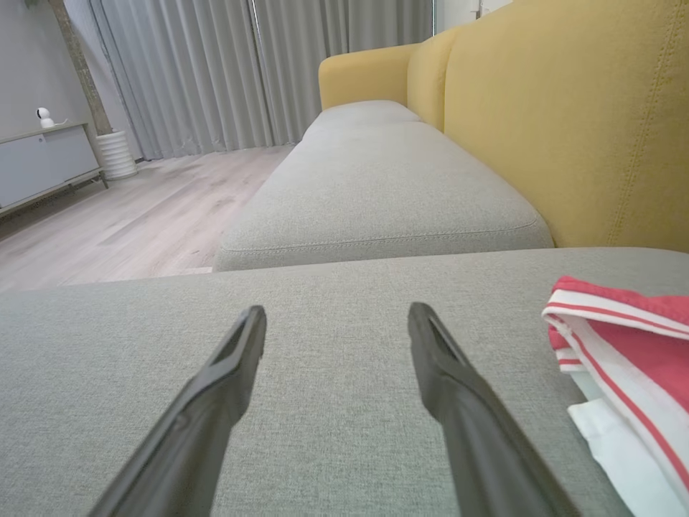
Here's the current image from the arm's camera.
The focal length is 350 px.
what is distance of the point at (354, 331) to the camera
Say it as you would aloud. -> Twenty-seven centimetres.
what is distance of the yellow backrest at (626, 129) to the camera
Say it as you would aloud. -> Forty-four centimetres.
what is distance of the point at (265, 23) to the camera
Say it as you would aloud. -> Three hundred fourteen centimetres.
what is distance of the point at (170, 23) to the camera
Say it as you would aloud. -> Three hundred seventeen centimetres.
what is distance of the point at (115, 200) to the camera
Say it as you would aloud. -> Two hundred thirty-six centimetres.
